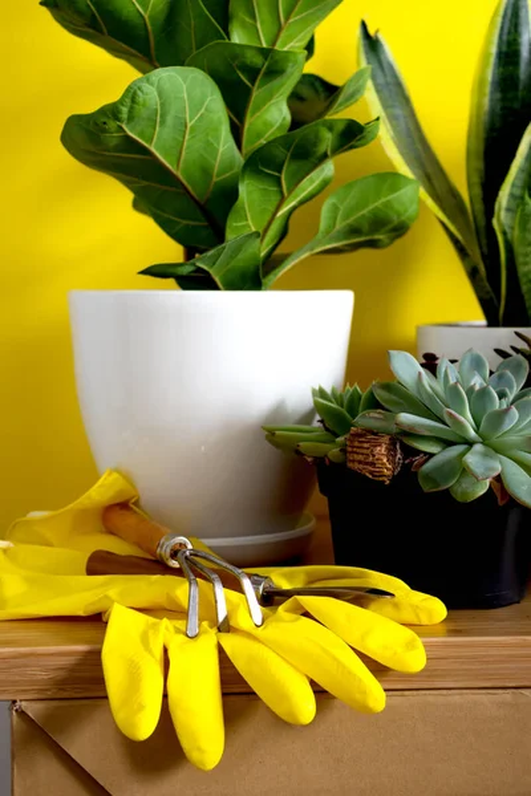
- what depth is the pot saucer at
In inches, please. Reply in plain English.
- The pot saucer sits about 34.5 inches away.
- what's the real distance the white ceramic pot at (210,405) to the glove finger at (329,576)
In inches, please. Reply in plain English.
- That's roughly 5.6 inches.
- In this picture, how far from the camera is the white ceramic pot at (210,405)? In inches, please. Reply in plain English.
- I'd say 33.1 inches.
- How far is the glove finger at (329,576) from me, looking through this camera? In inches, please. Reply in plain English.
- 30.3 inches, roughly.
